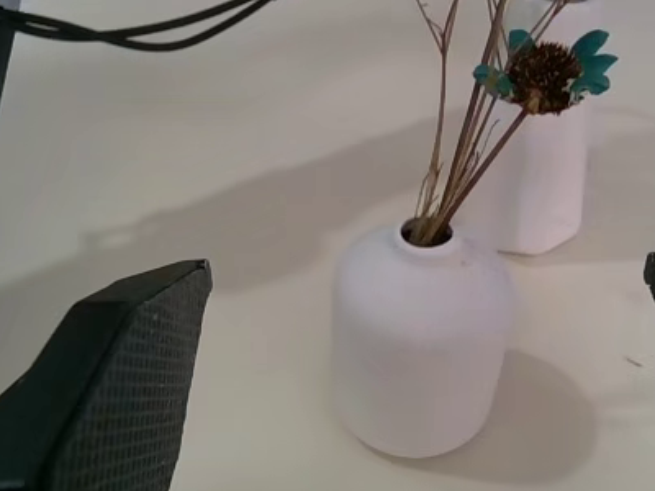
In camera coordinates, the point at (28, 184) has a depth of 43.4 centimetres.
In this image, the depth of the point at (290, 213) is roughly 40.7 centimetres.
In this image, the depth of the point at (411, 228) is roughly 24.5 centimetres.
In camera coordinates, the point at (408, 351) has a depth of 23.0 centimetres.
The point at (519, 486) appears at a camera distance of 26.4 centimetres.
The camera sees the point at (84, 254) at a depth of 38.1 centimetres.
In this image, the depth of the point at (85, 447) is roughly 6.4 centimetres.
